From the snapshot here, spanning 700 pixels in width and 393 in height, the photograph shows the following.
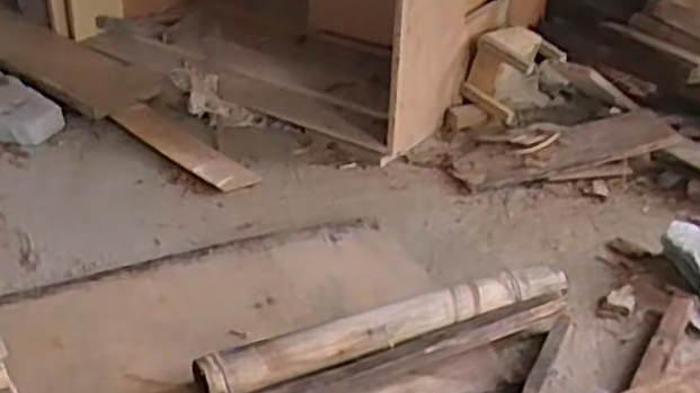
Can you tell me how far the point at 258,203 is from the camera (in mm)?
1447

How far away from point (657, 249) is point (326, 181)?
59.1cm

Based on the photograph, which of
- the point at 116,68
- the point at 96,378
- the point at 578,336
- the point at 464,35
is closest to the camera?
the point at 96,378

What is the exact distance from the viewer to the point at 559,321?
1.145 metres

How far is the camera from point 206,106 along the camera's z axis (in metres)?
1.707

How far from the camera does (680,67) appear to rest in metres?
1.589

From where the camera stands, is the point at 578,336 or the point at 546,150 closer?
the point at 578,336

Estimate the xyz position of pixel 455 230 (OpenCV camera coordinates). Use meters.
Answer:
(0.184, 0.059, 1.393)

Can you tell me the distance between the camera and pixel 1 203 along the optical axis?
1.424 meters

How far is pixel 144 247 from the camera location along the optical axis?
1319 millimetres

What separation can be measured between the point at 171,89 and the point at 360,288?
756mm

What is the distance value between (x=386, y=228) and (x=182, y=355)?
44.4 centimetres

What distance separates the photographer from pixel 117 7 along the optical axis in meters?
2.029

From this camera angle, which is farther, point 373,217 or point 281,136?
point 281,136

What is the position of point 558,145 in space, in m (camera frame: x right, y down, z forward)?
(0.394, -0.095, 1.535)

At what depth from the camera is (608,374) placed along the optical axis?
1.107 metres

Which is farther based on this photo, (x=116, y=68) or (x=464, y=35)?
(x=116, y=68)

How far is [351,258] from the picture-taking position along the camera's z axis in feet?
4.216

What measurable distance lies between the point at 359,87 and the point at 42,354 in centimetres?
94.4

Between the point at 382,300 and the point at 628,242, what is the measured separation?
439mm

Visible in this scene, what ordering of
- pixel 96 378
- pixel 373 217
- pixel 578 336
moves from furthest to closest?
pixel 373 217, pixel 578 336, pixel 96 378

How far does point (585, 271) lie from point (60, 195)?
941mm

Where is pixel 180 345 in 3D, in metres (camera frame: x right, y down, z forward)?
(-0.239, 0.210, 1.099)
